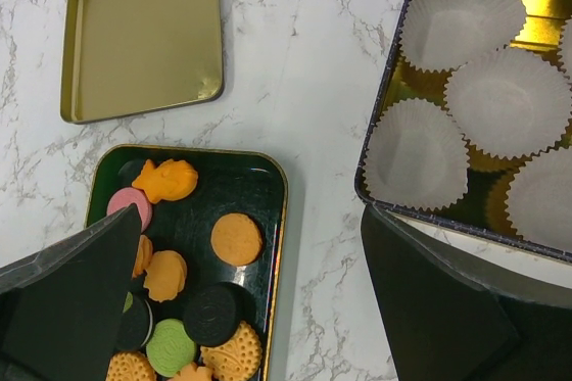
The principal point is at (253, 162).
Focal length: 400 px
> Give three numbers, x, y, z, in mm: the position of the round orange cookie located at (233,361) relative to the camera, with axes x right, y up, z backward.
-15, -150, -299
